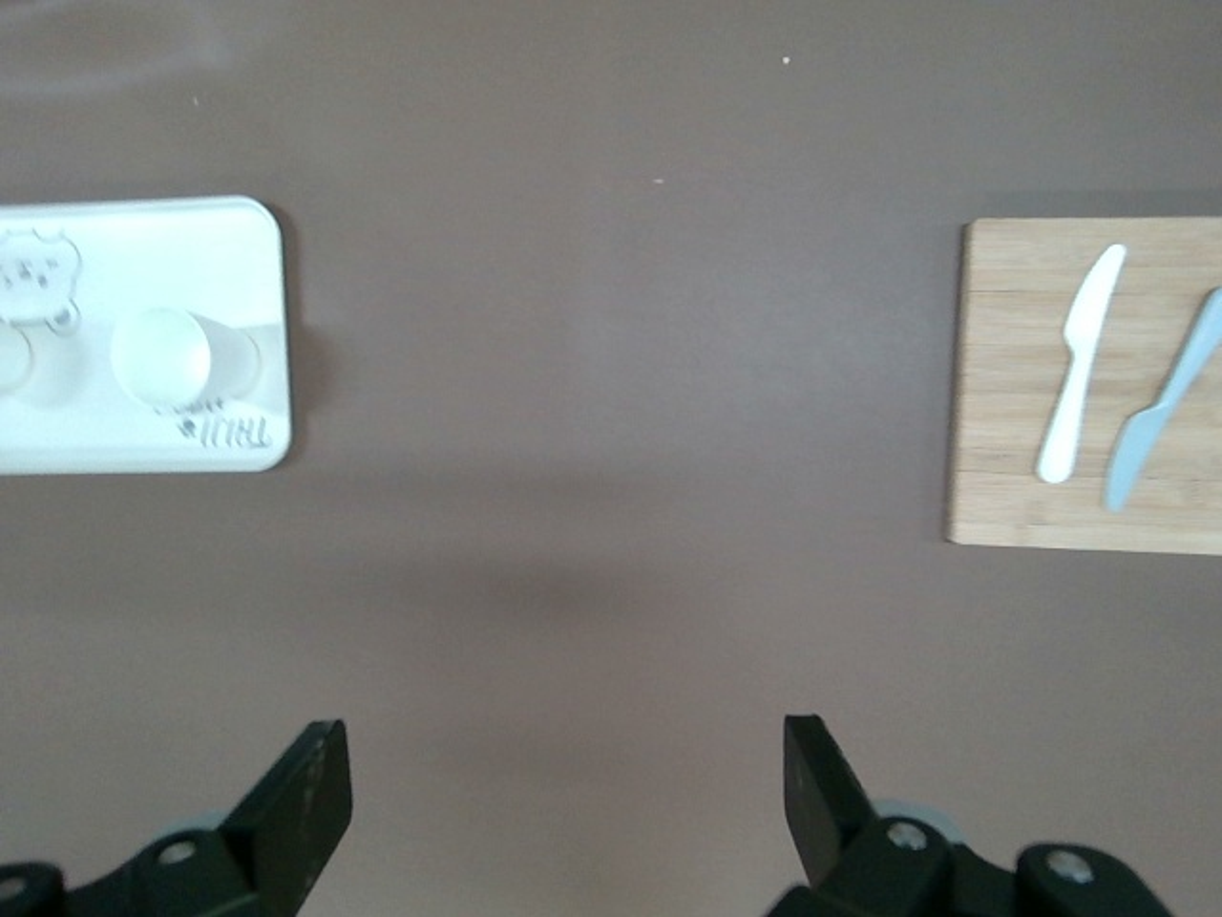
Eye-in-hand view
Input: Measure the width of the cup at pixel (176, 358) from the image.
Output: around 7.2 cm
Input: How far into the scene is the cup at pixel (176, 358), counting from the camera?
Output: around 55.1 cm
